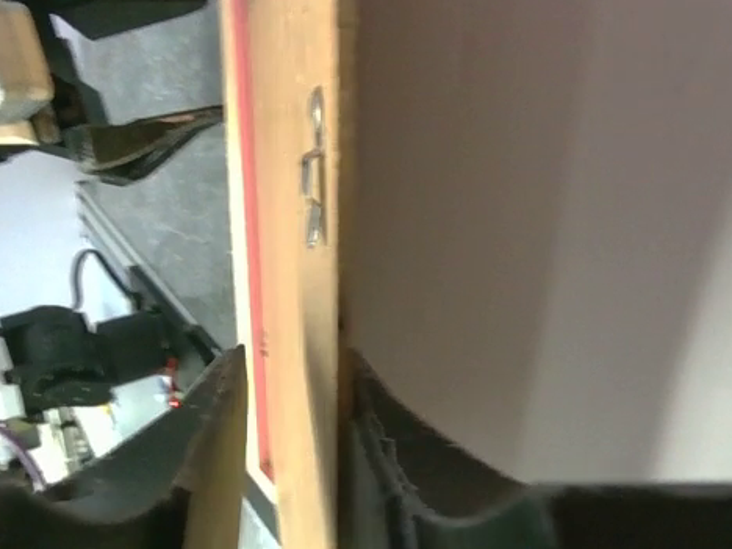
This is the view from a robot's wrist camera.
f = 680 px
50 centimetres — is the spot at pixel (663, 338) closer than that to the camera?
Yes.
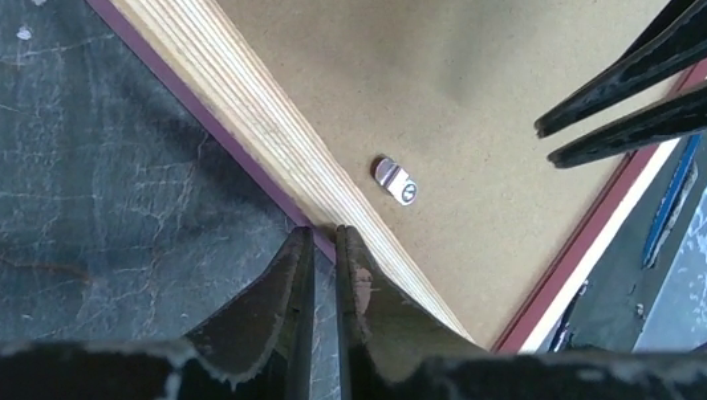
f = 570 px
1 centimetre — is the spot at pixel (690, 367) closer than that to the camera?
No.
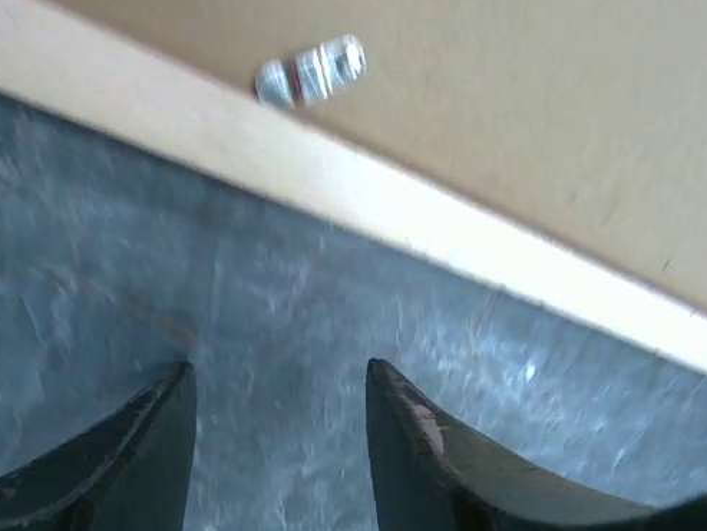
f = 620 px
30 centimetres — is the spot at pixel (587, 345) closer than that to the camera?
Yes.
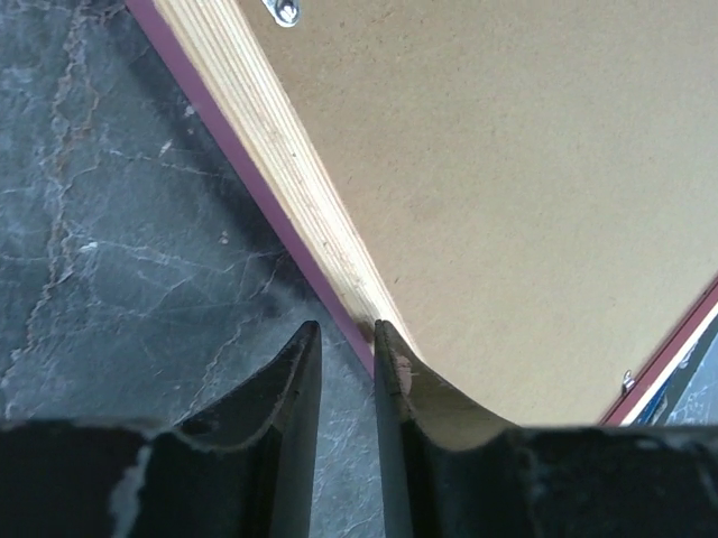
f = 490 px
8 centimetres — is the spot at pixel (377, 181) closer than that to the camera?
No.
